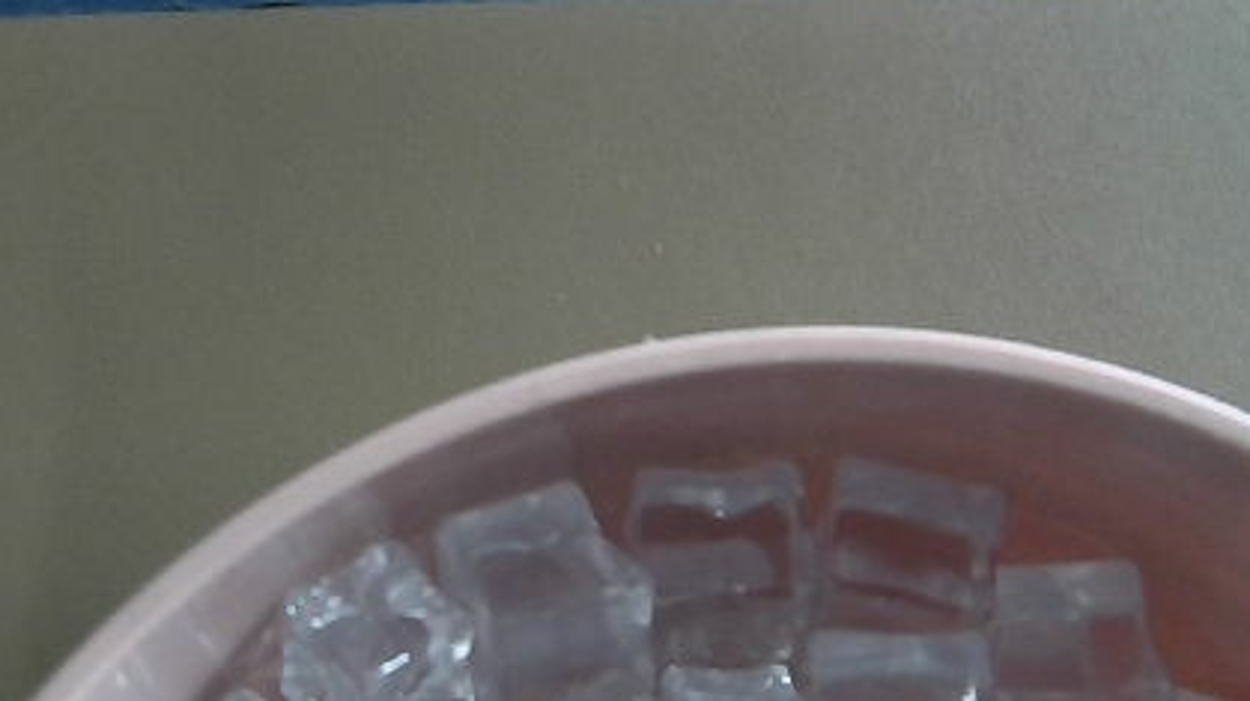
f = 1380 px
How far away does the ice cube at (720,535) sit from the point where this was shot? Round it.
19cm.
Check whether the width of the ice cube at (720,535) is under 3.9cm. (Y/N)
Y.
